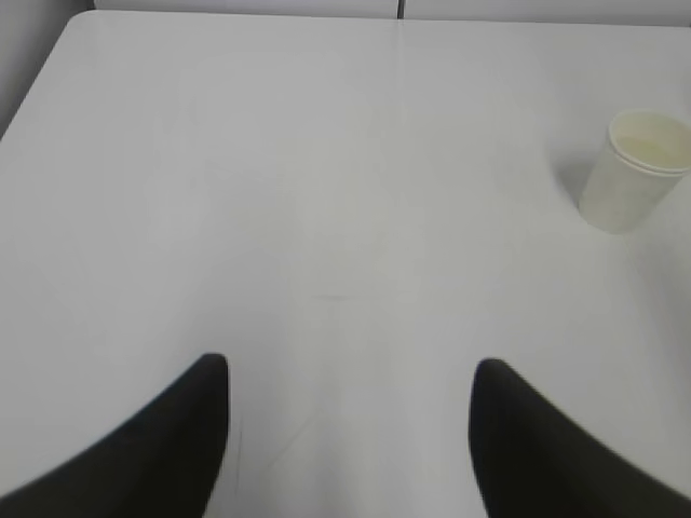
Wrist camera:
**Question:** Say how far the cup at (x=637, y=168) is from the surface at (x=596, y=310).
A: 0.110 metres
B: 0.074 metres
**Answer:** A

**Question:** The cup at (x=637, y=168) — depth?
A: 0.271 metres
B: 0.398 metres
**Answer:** B

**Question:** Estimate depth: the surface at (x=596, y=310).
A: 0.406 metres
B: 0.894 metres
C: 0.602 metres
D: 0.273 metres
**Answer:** A

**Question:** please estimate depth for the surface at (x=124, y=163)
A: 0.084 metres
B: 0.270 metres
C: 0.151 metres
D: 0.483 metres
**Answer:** D

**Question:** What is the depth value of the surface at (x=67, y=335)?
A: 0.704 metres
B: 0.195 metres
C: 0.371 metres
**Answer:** C

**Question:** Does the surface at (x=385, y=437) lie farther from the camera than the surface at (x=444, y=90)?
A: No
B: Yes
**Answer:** A

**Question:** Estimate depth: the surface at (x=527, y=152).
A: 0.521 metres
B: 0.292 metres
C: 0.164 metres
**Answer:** A

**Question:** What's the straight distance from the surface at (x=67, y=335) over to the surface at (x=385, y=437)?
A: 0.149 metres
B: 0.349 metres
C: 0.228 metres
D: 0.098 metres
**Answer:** C

